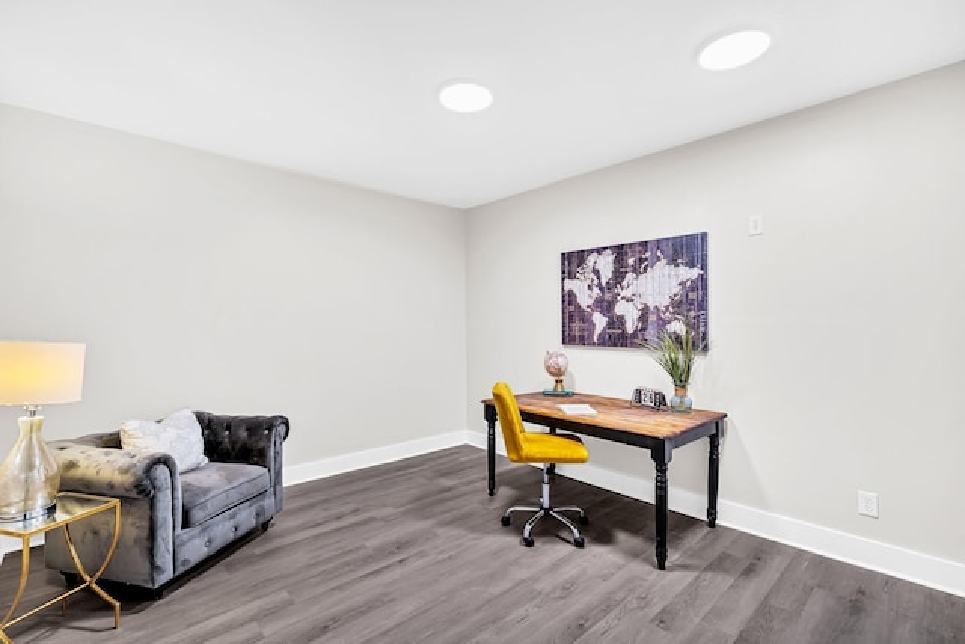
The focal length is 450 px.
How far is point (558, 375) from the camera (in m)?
3.604
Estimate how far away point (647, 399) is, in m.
3.055
